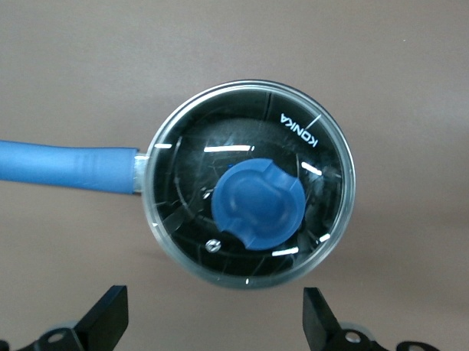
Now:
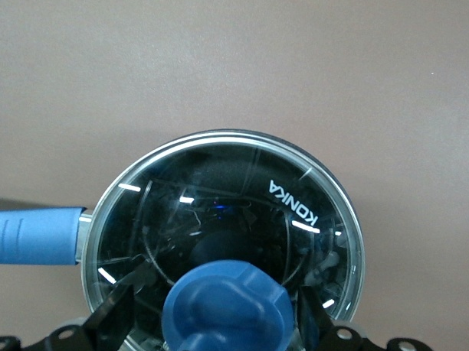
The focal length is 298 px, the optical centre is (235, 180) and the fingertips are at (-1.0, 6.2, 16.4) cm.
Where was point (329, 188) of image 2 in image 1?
[327, 124]
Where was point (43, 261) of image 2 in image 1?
[110, 190]
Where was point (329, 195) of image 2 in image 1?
[327, 130]
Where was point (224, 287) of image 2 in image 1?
[255, 180]
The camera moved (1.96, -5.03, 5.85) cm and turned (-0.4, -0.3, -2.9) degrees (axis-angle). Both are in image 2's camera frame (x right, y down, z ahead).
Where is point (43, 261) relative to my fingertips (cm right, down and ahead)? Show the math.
In image 1: (110, 190)
Lens distortion: small
Without the rotation = (110, 190) rotated by (0.4, 0.3, 2.9) degrees = (112, 182)
Parallax in y = 182 - 261 = -79 px
Pixels from centre = 182 - 180 = 2 px
Depth = (focal length * move down - pixels from centre * move ahead) / parallax = (298 * (-5.03) - 2 * 5.85) / (-79) = (-1498.94 - 11.7) / (-79) = -1510.64 / (-79) = 19.1 cm
Right of the camera ~ -12.5 cm
Down from the camera ~ 5.3 cm
From the fingertips = (right, down, depth) - fingertips = (-12.5, 5.3, 19.1) - (-1.0, 6.2, 16.4) = (-11.5, -0.9, 2.7) cm
Would closing now pinch that exact spot? no
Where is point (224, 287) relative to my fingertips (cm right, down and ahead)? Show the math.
In image 1: (255, 180)
Lens distortion: small
Without the rotation = (255, 180) rotated by (0.4, 0.3, 2.9) degrees = (257, 179)
Parallax in y = 179 - 287 = -108 px
Pixels from centre = 179 - 180 = -1 px
Depth = (focal length * move down - pixels from centre * move ahead) / parallax = (298 * (-5.03) - (-1) * 5.85) / (-108) = (-1498.94 - (-5.85)) / (-108) = -1493.09 / (-108) = 13.8 cm
Right of the camera = (x - centre x) * depth / focal length = (224 - 235) * 13.8 / 298 = -0.5 cm
Down from the camera = (y - centre y) * depth / focal length = (287 - 180) * 13.8 / 298 = 5.0 cm
From the fingertips = (right, down, depth) - fingertips = (-0.5, 5.0, 13.8) - (-1.0, 6.2, 16.4) = (0.5, -1.2, -2.6) cm
Would closing now pinch that exact spot? maybe
